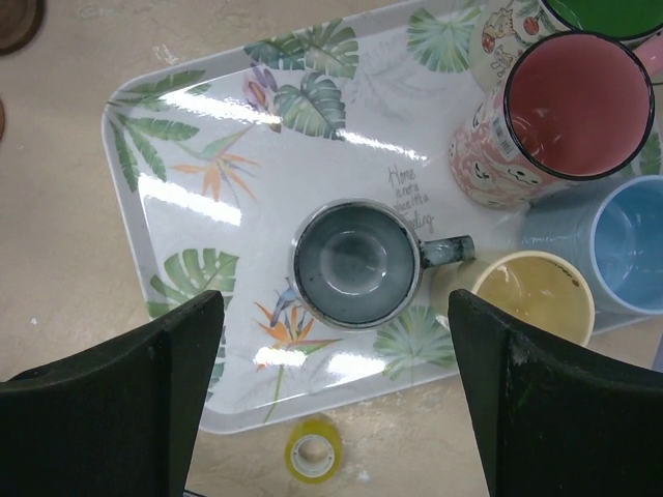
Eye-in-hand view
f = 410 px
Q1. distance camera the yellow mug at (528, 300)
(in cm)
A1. roughly 31.8 centimeters

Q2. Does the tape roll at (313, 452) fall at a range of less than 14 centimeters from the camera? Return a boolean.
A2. false

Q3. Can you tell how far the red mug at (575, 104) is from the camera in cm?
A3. roughly 27.7 centimeters

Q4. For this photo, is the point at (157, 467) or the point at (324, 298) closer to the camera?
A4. the point at (157, 467)

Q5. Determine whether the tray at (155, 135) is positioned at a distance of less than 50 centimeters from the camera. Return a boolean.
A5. true

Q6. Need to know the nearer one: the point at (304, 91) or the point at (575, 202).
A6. the point at (575, 202)

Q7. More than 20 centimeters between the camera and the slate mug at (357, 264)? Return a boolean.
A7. true

